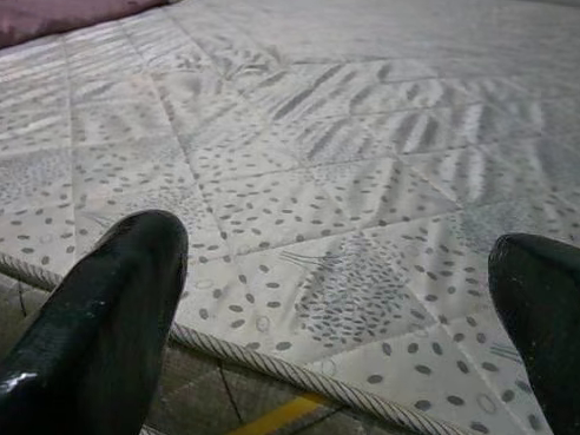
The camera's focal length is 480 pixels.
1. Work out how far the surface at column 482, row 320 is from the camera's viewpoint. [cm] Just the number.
28.6
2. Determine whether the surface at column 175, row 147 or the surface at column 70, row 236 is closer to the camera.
surface at column 70, row 236
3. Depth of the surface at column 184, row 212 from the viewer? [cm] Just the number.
37.2
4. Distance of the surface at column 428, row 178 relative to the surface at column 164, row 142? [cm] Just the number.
25.3
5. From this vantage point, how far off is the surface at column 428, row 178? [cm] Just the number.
42.8
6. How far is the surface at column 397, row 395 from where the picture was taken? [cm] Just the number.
24.4
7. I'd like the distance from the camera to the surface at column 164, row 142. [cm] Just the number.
47.1
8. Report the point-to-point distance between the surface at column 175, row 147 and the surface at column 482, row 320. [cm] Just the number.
31.2
